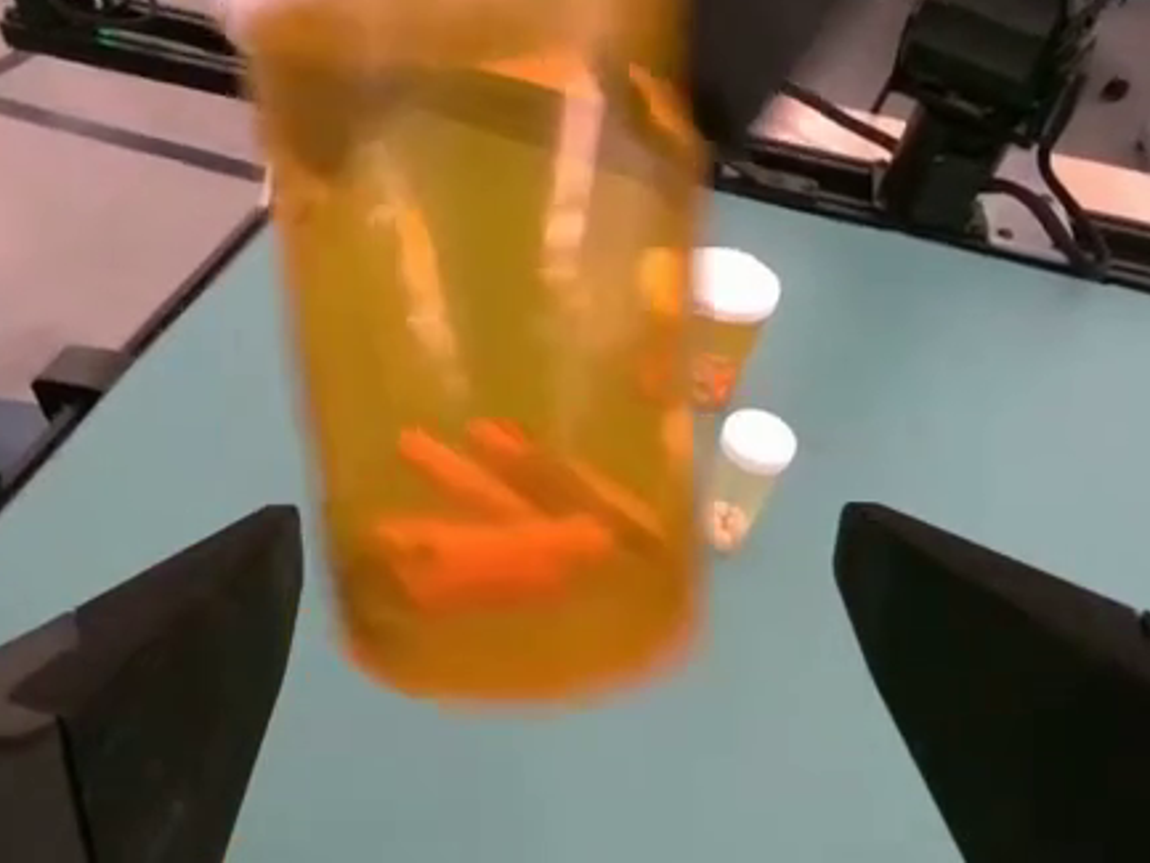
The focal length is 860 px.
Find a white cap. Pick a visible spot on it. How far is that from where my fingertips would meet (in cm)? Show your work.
Where the fingertips would meet: at (568, 535), depth ≈ 10.9 cm
White cap: at (755, 439), depth ≈ 31.8 cm
Forward = object depth - fingertip depth = 31.8 - 10.9 = 20.9 cm
Right of the fingertips ≈ 9.0 cm
Down from the fingertips ≈ 0.0 cm
Distance = sqrt(forward^2 + right^2 + down^2) = sqrt(20.9^2 + 9.0^2 + 0.0^2) = 22.8 cm
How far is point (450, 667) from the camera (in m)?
0.069
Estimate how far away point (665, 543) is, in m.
0.070
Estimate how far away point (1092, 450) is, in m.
0.401
